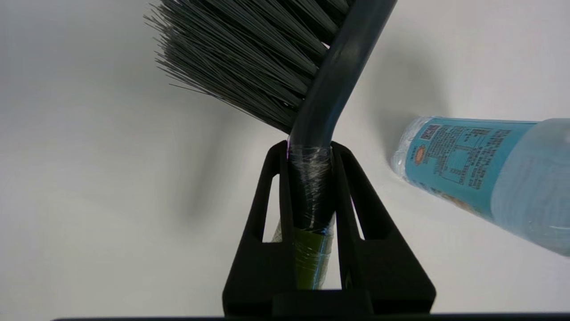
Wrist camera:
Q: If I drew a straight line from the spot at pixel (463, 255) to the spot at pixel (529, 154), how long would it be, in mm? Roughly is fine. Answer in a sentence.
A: The distance separating the spot at pixel (463, 255) and the spot at pixel (529, 154) is roughly 176 millimeters.
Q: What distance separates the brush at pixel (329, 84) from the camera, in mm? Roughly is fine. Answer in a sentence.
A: From the lens, the brush at pixel (329, 84) is about 110 millimeters away.
